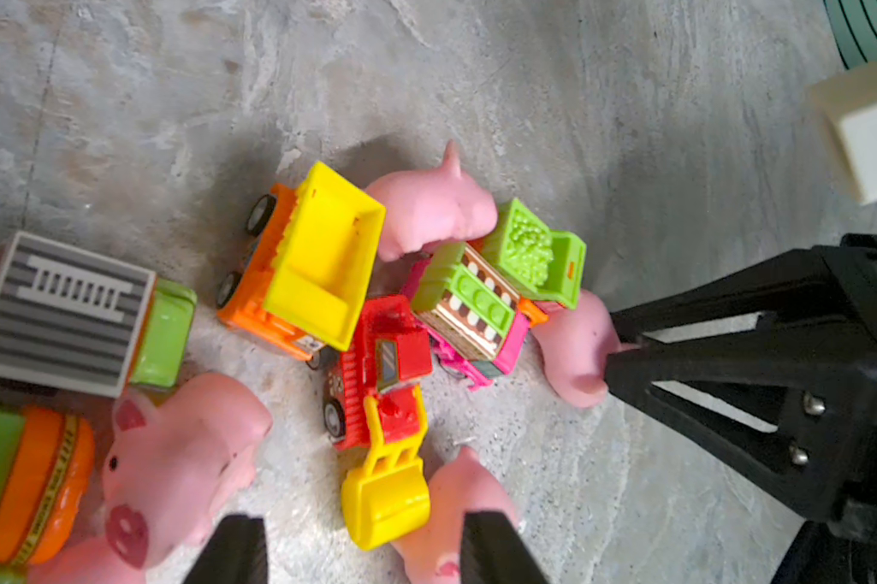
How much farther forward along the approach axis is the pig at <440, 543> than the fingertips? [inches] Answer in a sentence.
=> Along where the gripper points, the separation between its tips and the pig at <440, 543> is 2.0 in.
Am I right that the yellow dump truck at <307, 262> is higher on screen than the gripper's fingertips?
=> Yes.
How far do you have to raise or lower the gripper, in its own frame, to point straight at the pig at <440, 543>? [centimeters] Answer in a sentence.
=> The TCP, moving up or down in the end effector's frame to center on the pig at <440, 543>, needs to go 7.2 cm down.
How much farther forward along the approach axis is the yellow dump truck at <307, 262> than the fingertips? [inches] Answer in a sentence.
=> Along where the gripper points, the separation between its tips and the yellow dump truck at <307, 262> is 2.8 in.
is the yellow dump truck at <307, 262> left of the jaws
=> Yes.
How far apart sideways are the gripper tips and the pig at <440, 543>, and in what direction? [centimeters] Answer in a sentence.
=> The left-right offset of the pig at <440, 543> with respect to the end effector is 2.3 cm to the right.
